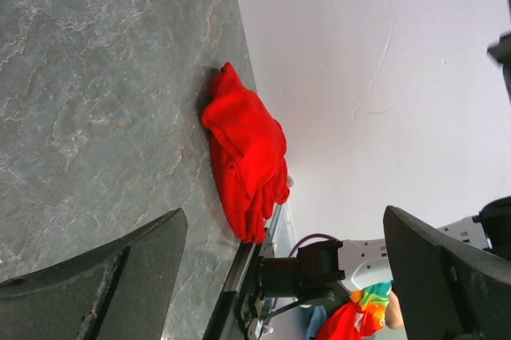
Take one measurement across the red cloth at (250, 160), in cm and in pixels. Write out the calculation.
Actual span ≈ 24.0 cm
Edges: (229, 64), (264, 223)
Apparent span = sqrt((264 - 229)^2 + (223 - 64)^2) = 163 px
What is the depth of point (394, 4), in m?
0.628
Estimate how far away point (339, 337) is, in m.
0.913
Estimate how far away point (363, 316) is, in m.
0.940
